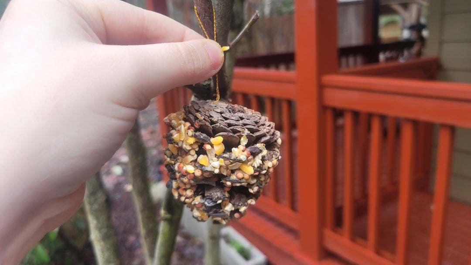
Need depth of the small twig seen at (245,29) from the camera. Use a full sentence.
The camera is separated from the small twig seen at (245,29) by 25.4 cm.
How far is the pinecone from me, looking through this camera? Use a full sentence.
The image puts the pinecone at a depth of 24.5 cm.
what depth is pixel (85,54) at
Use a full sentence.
Pixel (85,54) is at a depth of 22.7 cm.
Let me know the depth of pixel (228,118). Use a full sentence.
The image puts pixel (228,118) at a depth of 25.4 cm.
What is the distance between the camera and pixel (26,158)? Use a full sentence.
Pixel (26,158) lies at roughly 21.0 cm from the camera.
